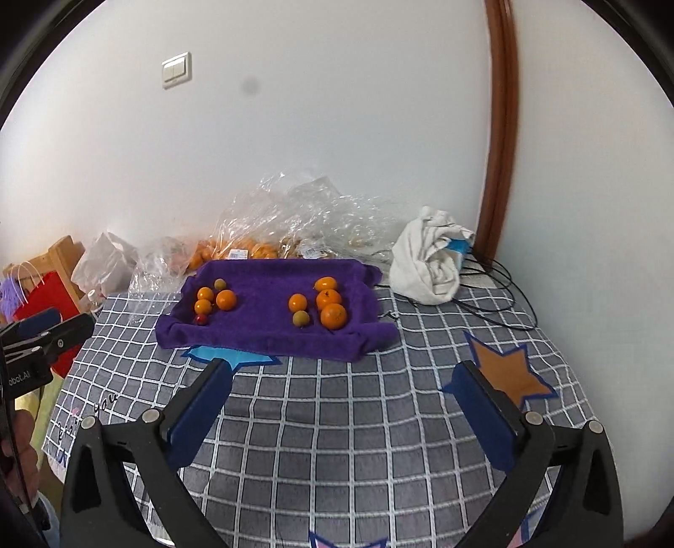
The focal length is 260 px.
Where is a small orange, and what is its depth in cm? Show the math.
Position in the image: (333, 316)
Edge pixels: (320, 316), (347, 316)
Span in the image = 347 − 320 = 27 px
Real span ≈ 4.2 cm
Distance = focal length × real span ÷ span in the image = 260 × 4.2 ÷ 27 = 40.4 cm
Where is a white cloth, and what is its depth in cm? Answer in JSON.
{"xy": [424, 272], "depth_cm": 43.3}
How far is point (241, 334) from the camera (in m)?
0.365
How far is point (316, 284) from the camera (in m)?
0.482
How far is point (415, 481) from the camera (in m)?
0.218
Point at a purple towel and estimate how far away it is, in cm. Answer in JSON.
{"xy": [272, 337], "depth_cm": 36.3}
